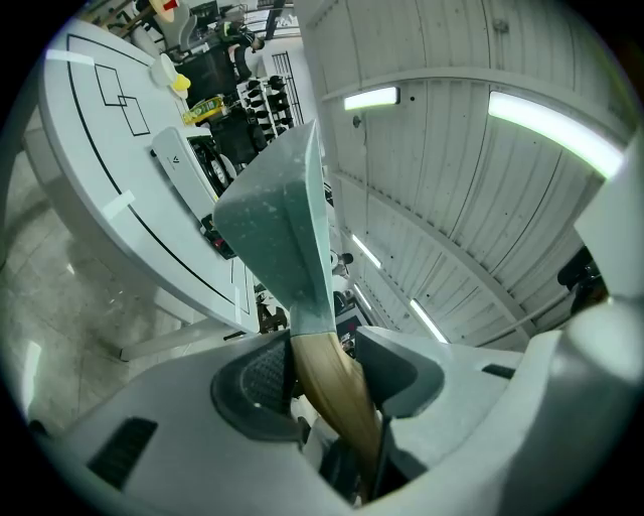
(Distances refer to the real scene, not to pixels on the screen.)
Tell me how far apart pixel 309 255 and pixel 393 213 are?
9.058 ft

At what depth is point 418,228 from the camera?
2050 mm

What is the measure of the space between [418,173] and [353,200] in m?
2.12

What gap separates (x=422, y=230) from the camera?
6.540 feet

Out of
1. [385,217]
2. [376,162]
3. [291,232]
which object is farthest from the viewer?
[385,217]

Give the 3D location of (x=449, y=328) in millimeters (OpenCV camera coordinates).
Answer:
(2313, 1323, 2173)

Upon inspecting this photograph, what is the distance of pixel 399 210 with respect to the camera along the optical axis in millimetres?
2339

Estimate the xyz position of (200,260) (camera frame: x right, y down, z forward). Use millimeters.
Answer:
(-263, 9, 274)

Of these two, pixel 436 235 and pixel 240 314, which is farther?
pixel 436 235

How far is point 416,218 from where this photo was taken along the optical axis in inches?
83.74

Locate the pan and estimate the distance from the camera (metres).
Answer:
(277,232), 0.062 metres

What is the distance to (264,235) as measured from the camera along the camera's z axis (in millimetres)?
63

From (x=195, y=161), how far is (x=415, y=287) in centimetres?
353.8

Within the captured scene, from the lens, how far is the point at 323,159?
351.9cm

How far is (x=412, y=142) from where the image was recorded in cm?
156.1

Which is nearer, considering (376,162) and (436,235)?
(436,235)

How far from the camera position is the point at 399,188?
2.22 m

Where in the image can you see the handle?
[332, 387]

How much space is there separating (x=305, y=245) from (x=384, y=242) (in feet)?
11.60
